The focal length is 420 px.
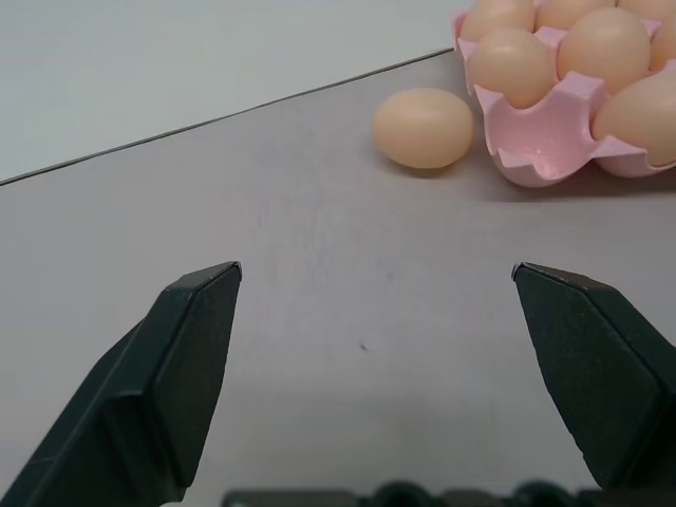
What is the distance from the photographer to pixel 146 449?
0.206ft

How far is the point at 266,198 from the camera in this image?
20.9 centimetres

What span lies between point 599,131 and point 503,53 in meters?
0.057

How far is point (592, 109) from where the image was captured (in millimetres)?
192

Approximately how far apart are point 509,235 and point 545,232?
16 millimetres

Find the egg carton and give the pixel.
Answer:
(541, 158)

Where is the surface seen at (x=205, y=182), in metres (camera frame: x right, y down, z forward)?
(-0.070, -0.038, 0.217)

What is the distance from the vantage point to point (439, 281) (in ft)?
0.572

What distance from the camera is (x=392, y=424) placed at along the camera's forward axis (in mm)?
139

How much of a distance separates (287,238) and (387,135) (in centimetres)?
6.8

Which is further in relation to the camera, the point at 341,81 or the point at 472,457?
the point at 341,81

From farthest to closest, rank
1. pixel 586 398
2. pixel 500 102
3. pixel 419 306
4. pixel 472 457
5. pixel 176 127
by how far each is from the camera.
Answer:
1. pixel 176 127
2. pixel 500 102
3. pixel 419 306
4. pixel 472 457
5. pixel 586 398

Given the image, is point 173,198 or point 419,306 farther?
point 173,198

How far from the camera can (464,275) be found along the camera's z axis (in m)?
0.176

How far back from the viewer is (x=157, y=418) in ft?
0.200

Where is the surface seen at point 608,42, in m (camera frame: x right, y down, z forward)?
(0.127, -0.101, 0.194)

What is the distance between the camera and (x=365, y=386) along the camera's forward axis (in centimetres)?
14.9

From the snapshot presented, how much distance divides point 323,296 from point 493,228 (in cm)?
8.4
